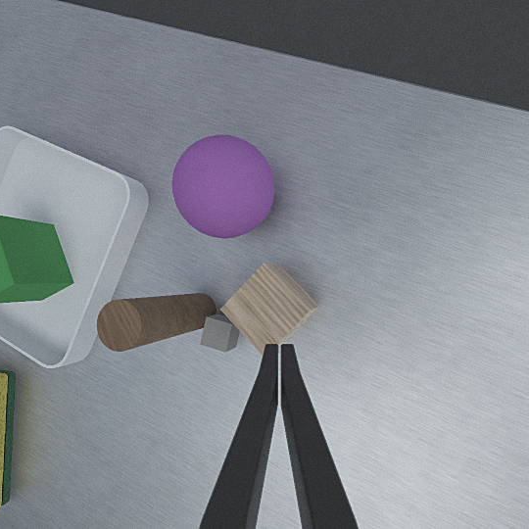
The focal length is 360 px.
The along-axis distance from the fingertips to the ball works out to 5.7 centimetres.
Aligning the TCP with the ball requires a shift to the left.
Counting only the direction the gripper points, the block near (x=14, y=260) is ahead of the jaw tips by 9.2 centimetres.
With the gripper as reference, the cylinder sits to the left.
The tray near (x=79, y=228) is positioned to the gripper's left.
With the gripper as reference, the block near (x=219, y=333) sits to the left.
